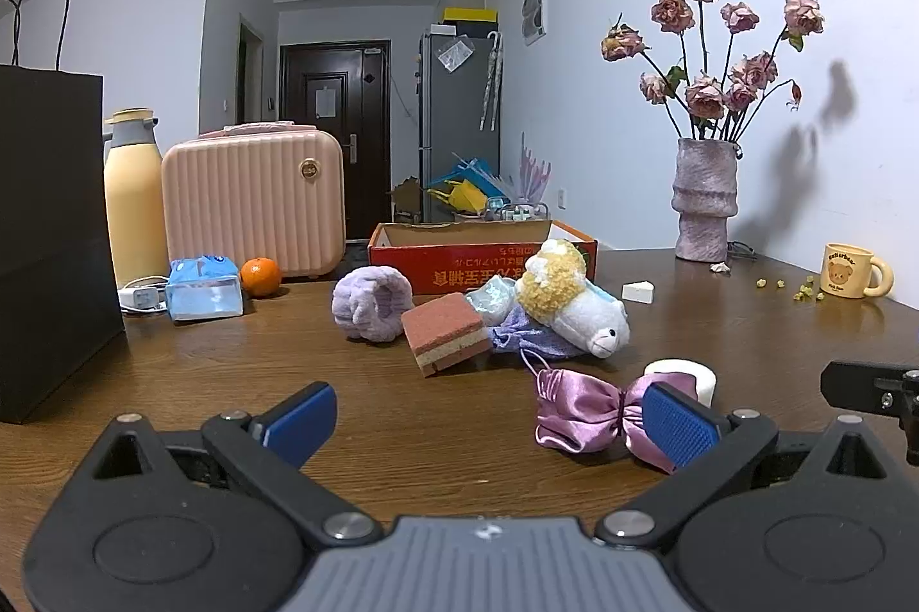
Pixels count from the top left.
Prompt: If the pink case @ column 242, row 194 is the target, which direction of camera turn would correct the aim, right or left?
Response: left

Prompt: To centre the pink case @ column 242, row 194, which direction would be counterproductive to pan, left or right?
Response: right

